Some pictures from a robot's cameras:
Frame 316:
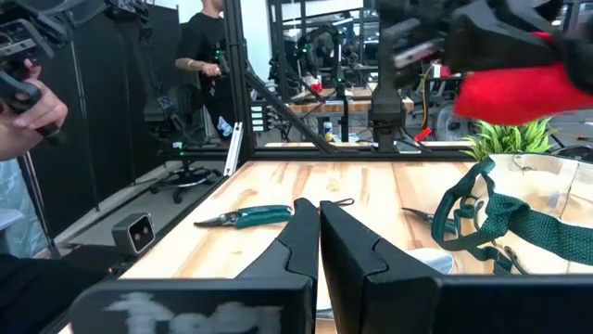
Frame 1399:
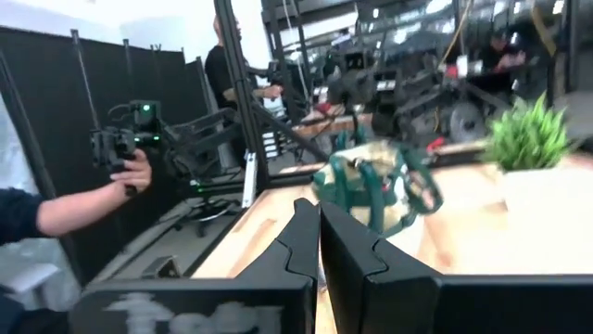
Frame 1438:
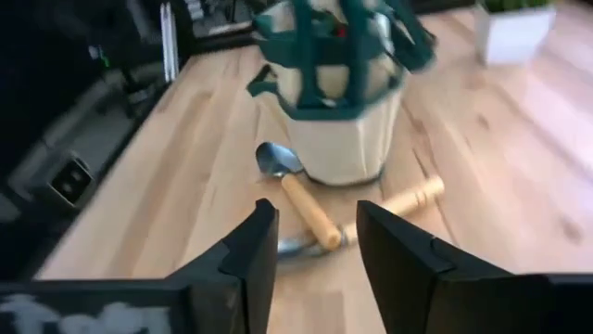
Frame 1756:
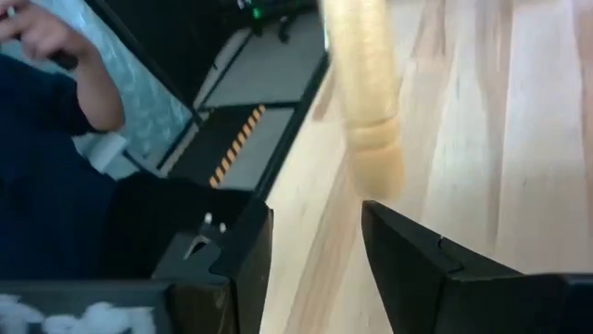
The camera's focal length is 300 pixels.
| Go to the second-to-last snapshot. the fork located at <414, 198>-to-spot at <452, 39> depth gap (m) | 0.25 |
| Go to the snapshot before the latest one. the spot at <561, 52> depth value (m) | 0.41 |
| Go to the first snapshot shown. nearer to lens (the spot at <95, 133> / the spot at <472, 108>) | spot at <472, 108> |
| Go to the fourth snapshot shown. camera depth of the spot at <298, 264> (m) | 0.24 |
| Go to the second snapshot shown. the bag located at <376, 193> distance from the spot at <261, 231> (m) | 0.35 |
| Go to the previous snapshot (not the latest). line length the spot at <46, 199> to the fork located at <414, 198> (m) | 0.36 |
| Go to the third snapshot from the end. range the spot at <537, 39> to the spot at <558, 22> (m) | 0.26 |
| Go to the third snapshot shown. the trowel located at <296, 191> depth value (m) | 0.28 |
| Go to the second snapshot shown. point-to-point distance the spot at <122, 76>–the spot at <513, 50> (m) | 4.09 |
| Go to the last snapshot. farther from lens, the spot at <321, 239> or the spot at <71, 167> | spot at <71, 167> |
